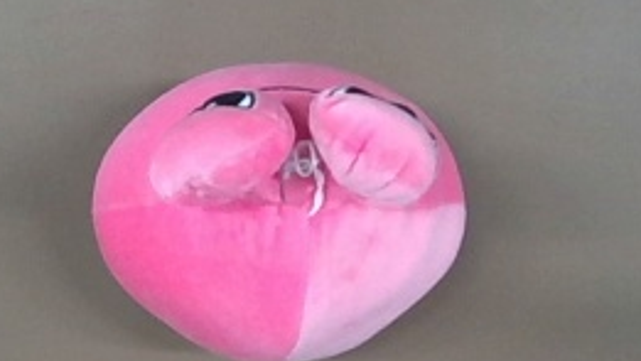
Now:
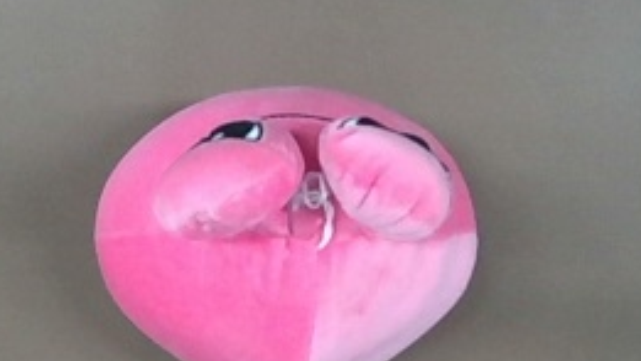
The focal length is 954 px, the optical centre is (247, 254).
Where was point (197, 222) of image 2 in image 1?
[191, 187]
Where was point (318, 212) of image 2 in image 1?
[308, 180]
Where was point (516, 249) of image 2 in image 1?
[505, 224]
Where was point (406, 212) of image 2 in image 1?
[393, 176]
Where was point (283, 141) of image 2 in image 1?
[274, 109]
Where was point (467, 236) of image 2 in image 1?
[455, 208]
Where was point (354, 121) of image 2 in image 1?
[343, 90]
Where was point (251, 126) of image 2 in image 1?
[244, 95]
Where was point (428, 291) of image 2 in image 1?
[418, 259]
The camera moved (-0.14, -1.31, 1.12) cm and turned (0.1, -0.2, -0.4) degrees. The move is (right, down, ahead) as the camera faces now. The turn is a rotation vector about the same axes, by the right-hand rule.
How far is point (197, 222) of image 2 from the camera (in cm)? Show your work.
Same point in image 1: (191, 187)
Lens distortion: small
Without the rotation = (191, 187) rotated by (-0.1, 0.2, 0.4) degrees = (195, 188)
Shift in y = 188 − 222 = -34 px
Pixels from centre = 188 − 254 = -66 px
Depth = (focal length × move down − pixels from centre × move ahead) / shift = (954 × (-1.31) − (-66) × 1.12) / (-34) = (-1249.74 − (-73.92)) / (-34) = -1175.82 / (-34) = 34.6 cm
